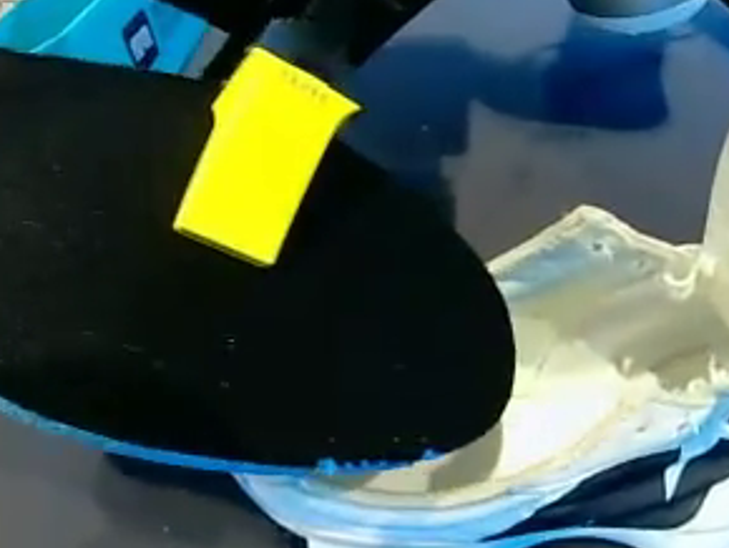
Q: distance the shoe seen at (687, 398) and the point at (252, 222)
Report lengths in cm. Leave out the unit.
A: 11.1
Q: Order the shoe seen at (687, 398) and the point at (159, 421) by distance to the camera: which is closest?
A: point at (159, 421)
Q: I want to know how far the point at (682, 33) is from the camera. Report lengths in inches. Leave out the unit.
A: 18.0
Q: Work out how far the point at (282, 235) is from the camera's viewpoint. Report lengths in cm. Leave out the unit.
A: 10.6
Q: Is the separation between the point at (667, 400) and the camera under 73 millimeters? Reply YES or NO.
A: NO
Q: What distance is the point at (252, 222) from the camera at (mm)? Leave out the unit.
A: 103
